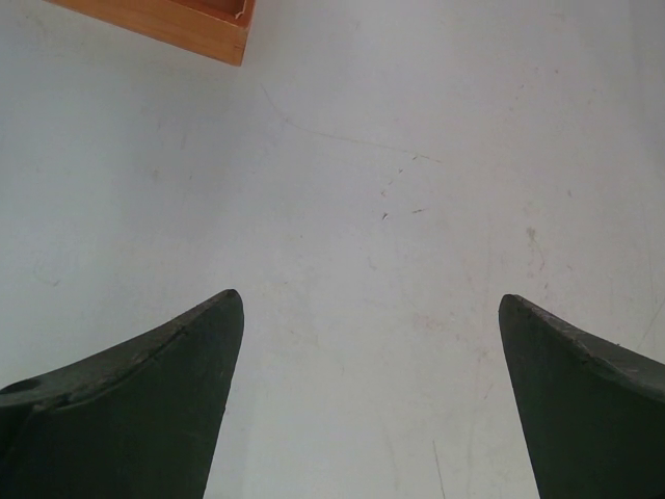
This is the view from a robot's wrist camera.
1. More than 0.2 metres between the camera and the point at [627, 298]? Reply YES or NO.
YES
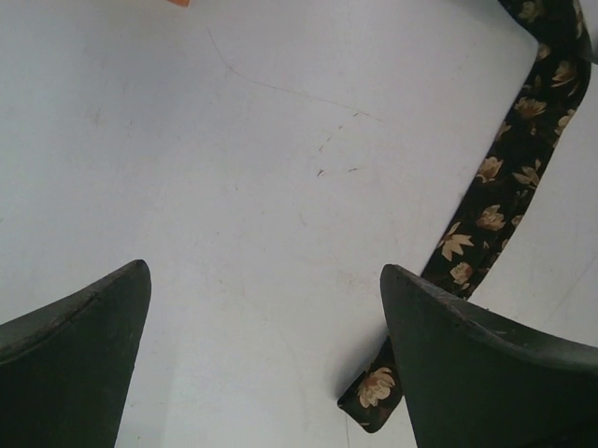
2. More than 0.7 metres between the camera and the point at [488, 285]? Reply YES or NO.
NO
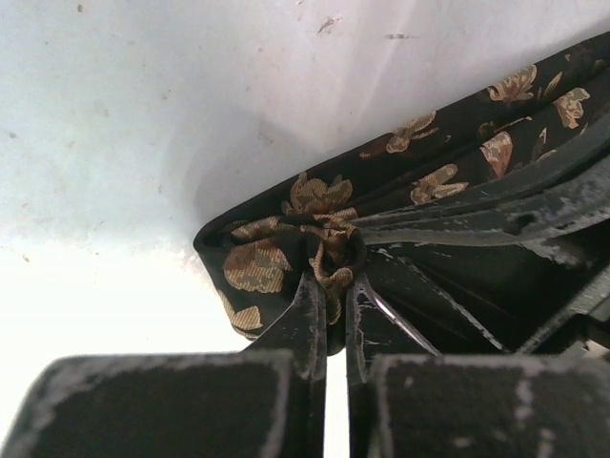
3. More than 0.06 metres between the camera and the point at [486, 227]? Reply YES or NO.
YES
